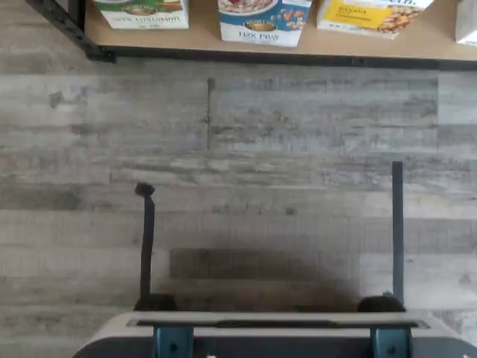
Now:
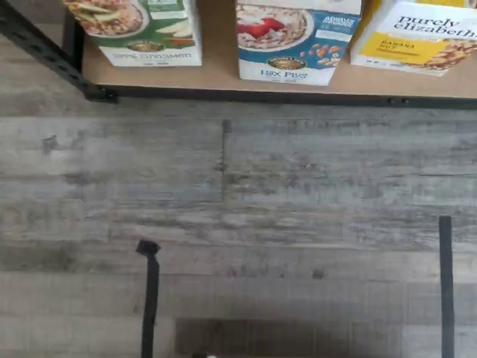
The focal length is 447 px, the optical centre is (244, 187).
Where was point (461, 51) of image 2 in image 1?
[405, 16]
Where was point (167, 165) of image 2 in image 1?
[159, 118]
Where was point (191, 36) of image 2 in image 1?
[179, 1]
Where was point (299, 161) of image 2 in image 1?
[274, 115]
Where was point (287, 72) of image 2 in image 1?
[261, 34]
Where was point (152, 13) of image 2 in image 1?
out of view
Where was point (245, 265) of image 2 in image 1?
[228, 204]
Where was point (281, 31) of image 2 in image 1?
out of view
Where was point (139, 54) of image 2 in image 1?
[135, 17]
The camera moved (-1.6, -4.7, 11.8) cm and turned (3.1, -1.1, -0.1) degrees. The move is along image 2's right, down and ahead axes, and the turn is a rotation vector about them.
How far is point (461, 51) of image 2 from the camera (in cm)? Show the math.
Match in image 1: (405, 16)
Lens distortion: small
With the camera's turn undone = (405, 16) rotated by (-3.1, 1.1, 0.1) degrees = (412, 42)
Parallax in x = 412 - 461 = -49 px
Pixels from centre = 412 - 244 = 168 px
Depth = (focal length * move right - pixels from centre * move ahead) / parallax = (447 * (-1.6) - 168 * 11.8) / (-49) = (-715.2 - 1982.4) / (-49) = -2697.6 / (-49) = 55.1 cm
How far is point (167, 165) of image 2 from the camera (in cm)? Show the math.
Match in image 1: (159, 118)
Lens distortion: small
With the camera's turn undone = (159, 118) rotated by (-3.1, 1.1, 0.1) degrees = (169, 143)
Parallax in y = 143 - 165 = -22 px
Pixels from centre = 143 - 187 = -44 px
Depth = (focal length * move down - pixels from centre * move ahead) / parallax = (447 * (-4.7) - (-44) * 11.8) / (-22) = (-2100.9 - (-519.2)) / (-22) = -1581.7 / (-22) = 71.9 cm
